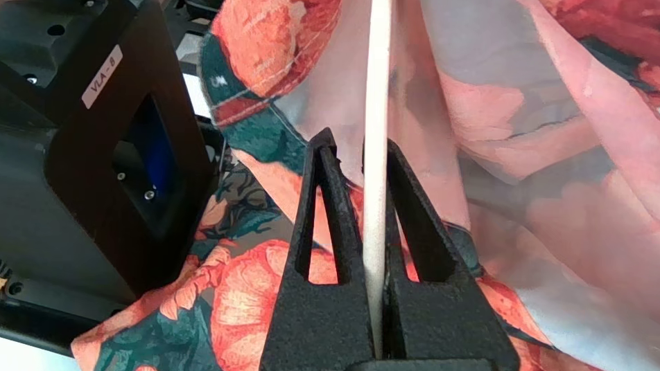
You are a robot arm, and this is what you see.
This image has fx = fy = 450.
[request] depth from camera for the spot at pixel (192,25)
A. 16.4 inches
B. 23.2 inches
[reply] B. 23.2 inches
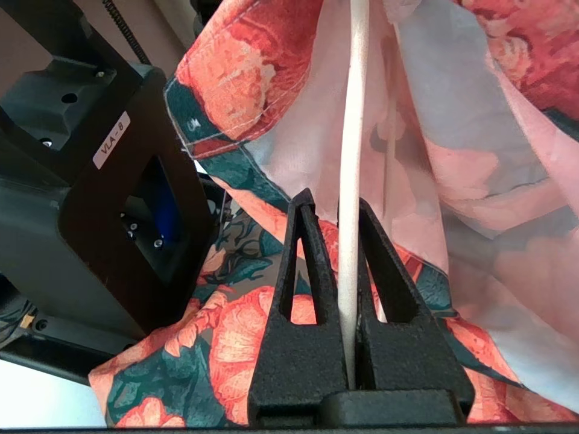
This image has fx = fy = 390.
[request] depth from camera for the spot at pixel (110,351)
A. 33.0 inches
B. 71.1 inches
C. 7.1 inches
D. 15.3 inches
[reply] D. 15.3 inches
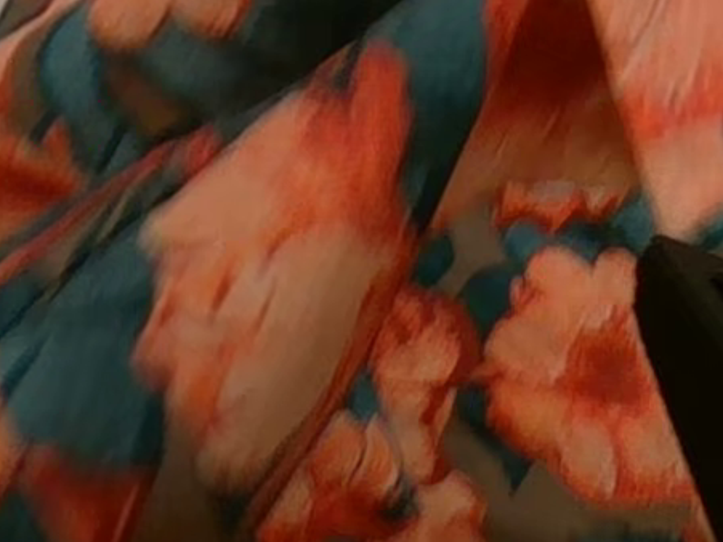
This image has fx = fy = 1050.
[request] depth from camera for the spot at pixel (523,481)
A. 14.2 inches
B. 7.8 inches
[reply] A. 14.2 inches
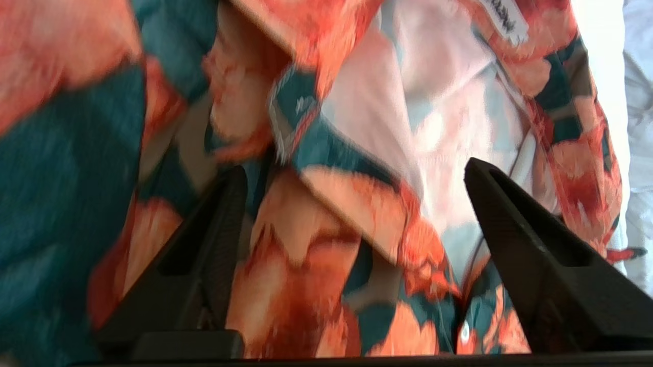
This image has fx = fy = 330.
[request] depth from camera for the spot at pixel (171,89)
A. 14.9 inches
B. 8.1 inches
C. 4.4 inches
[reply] C. 4.4 inches
